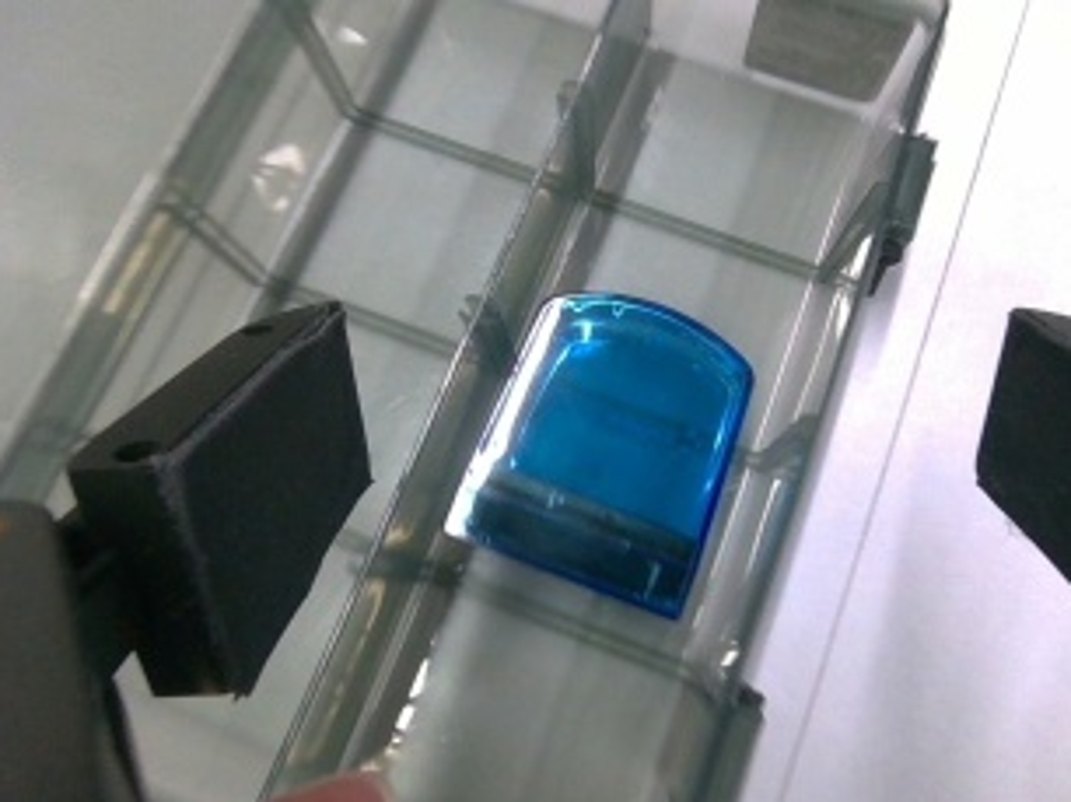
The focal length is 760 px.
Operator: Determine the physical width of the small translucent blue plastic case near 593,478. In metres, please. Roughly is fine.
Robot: 0.05
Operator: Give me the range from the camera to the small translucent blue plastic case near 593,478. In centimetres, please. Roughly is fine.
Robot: 15
